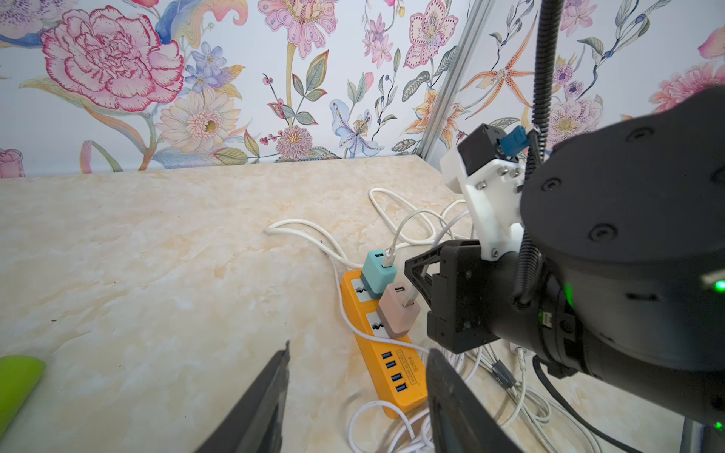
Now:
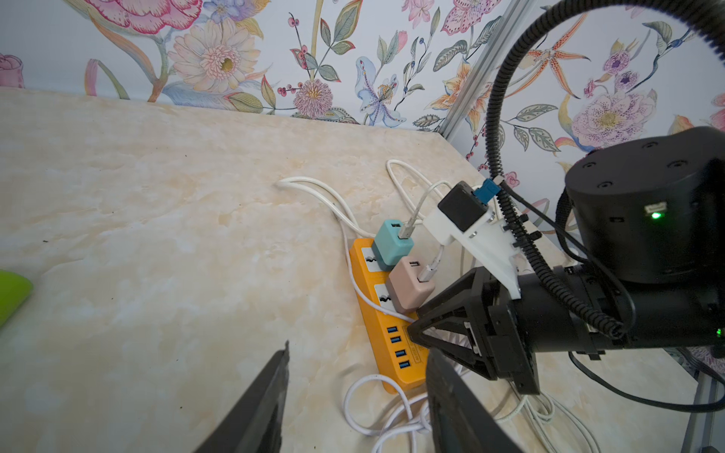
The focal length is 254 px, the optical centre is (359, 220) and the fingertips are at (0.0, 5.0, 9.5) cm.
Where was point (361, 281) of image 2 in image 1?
[352, 312]
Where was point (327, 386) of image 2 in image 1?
[330, 420]
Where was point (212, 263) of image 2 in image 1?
[211, 317]
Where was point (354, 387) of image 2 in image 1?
[356, 415]
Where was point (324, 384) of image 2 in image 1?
[327, 419]
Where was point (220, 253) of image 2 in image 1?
[218, 306]
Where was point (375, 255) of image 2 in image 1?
[364, 285]
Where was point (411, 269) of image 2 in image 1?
[396, 295]
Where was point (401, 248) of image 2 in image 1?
[386, 277]
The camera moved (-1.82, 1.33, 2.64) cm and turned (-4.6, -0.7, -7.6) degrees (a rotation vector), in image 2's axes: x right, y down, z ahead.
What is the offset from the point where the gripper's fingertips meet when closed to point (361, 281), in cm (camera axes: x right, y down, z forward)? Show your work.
Match in image 1: (352, 312)
Lens distortion: small, but non-square pixels can throw off triangulation
Estimated depth ≈ 29.3 cm
Right of the camera ≈ 0.2 cm
Down from the camera ≈ 6.5 cm
From the fingertips = (right, down, depth) − fingertips = (0.2, 6.5, 29.3) − (0.0, 5.0, 9.5) = (0.2, 1.5, 19.8) cm
Between the fingers? no
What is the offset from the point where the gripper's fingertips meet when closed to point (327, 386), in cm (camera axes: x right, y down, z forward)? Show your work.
Match in image 1: (330, 420)
Lens distortion: small, but non-square pixels can throw off triangulation
Estimated depth ≈ 23.2 cm
Right of the camera ≈ -2.8 cm
Down from the camera ≈ 14.2 cm
From the fingertips = (right, down, depth) − fingertips = (-2.8, 14.2, 23.2) − (0.0, 5.0, 9.5) = (-2.8, 9.2, 13.7) cm
Between the fingers? no
